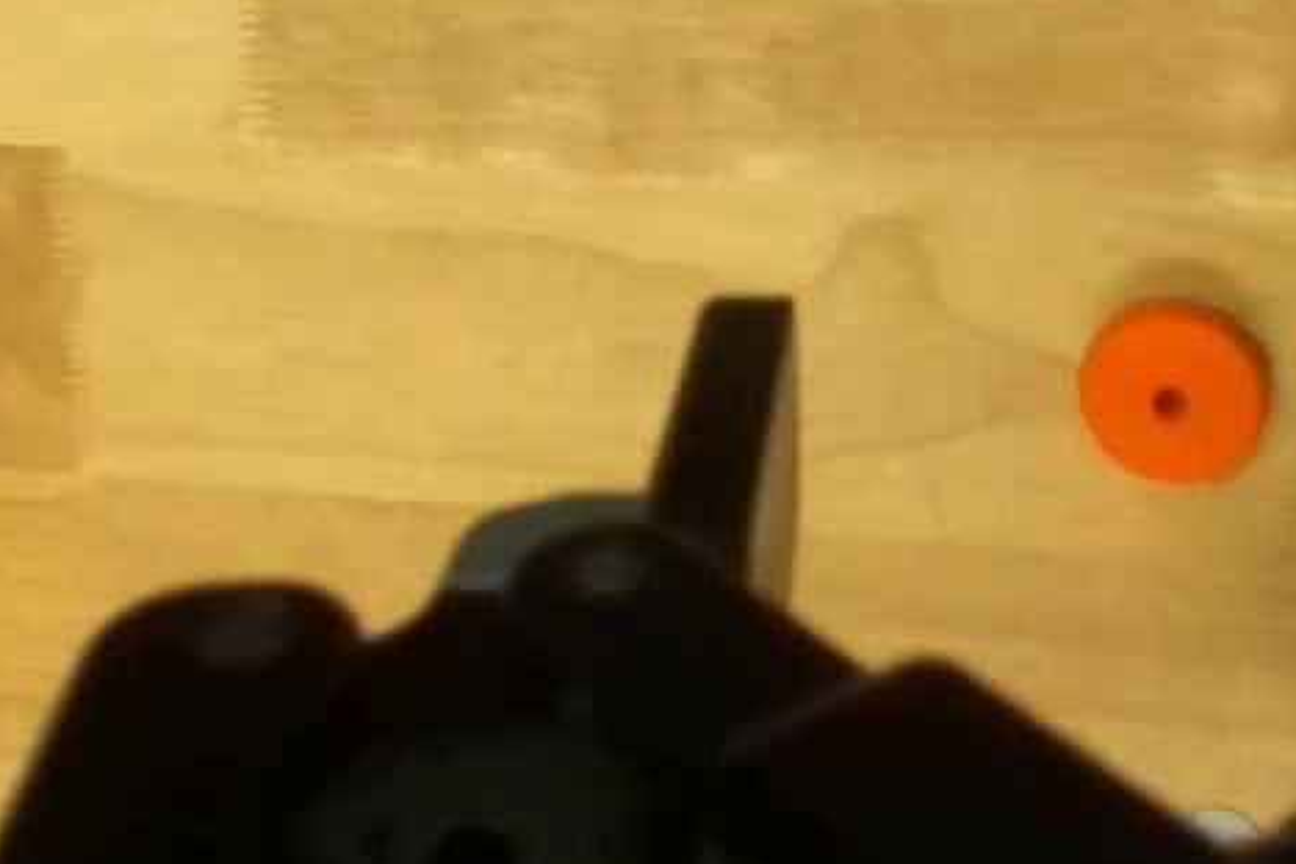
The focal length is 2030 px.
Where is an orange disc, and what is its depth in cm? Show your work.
Pixel: (1181, 366)
Endpoints: (1078, 393), (1269, 393)
Apparent size = 1269 - 1078 = 191 px
True size ≈ 3.7 cm
Distance = focal length · true size / apparent size = 2030 · 3.7 / 191 = 39.3 cm
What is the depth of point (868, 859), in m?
0.086
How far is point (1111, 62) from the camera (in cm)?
39.6
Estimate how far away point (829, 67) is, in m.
0.409
